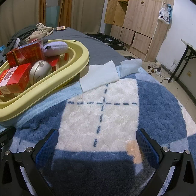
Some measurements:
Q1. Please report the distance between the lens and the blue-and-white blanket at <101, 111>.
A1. 119 millimetres

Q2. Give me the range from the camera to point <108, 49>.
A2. 256 millimetres

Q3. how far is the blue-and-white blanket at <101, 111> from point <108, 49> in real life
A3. 217 millimetres

